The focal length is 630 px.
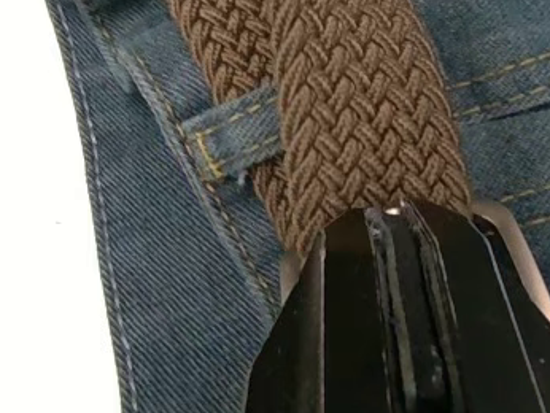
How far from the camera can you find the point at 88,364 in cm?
13.6

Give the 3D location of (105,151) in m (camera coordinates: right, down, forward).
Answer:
(-0.036, -0.012, 0.139)

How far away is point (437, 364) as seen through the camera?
0.197 ft

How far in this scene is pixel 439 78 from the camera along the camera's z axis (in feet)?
0.330

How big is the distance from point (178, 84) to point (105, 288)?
0.137ft

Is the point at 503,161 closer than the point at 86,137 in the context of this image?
Yes

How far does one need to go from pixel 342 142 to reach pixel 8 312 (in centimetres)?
9.2

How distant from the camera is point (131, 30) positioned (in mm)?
140

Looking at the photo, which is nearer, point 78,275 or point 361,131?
point 361,131

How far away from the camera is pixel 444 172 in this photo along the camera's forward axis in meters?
0.094

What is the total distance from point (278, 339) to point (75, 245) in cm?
9.6

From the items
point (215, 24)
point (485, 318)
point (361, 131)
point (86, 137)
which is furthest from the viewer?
point (86, 137)

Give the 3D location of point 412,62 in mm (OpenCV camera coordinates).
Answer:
(23, -24, 100)

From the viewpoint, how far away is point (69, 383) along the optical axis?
0.136 meters

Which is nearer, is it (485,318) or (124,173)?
(485,318)

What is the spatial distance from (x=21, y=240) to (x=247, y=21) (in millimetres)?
78

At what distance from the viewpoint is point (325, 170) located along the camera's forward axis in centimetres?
9.5

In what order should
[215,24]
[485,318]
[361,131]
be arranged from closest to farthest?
[485,318] < [361,131] < [215,24]

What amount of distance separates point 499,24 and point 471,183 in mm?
44

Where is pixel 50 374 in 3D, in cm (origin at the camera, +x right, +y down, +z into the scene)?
(-4.6, 3.5, 13.8)

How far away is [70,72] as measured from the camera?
14.8 centimetres

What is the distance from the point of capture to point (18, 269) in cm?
15.1
